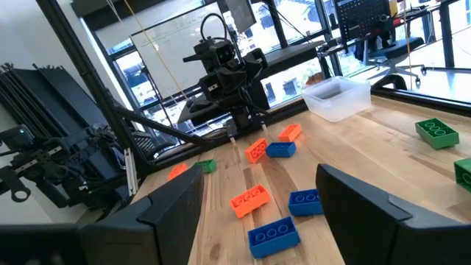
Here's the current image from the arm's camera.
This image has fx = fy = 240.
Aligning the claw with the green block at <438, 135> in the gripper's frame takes 29.8 centimetres to the right and 7.7 centimetres down.
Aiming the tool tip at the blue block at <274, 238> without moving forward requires 3.3 centimetres to the right and 18.1 centimetres down.
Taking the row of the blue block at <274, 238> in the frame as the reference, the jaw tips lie above it.
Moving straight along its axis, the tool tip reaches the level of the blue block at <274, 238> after 14.6 centimetres.
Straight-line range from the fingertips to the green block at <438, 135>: 39.5 centimetres.
